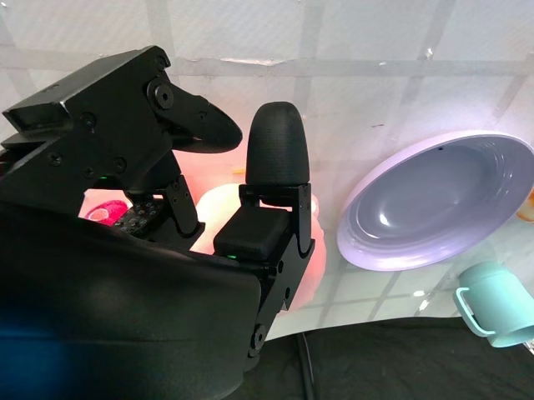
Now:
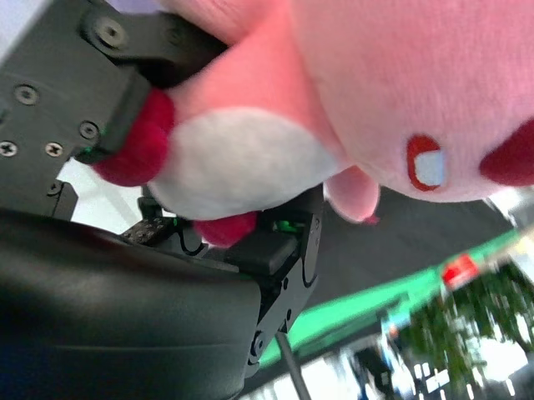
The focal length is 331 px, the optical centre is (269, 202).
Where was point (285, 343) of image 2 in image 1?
out of view
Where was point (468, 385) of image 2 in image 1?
out of view
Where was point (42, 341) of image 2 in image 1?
on the gripper
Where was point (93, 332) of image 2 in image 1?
on the gripper
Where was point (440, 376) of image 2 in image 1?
out of view
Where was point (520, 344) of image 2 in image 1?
out of view
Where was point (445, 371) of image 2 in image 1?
out of view
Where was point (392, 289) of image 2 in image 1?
out of view
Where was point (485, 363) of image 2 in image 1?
out of view
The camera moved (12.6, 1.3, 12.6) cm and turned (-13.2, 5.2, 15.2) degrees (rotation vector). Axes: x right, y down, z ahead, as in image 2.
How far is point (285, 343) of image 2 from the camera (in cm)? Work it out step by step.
Same point in image 1: out of view, so can't triangulate
Depth ≈ 68.6 cm
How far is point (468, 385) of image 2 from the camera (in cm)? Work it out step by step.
Same point in image 1: out of view, so can't triangulate
Depth ≈ 322.0 cm
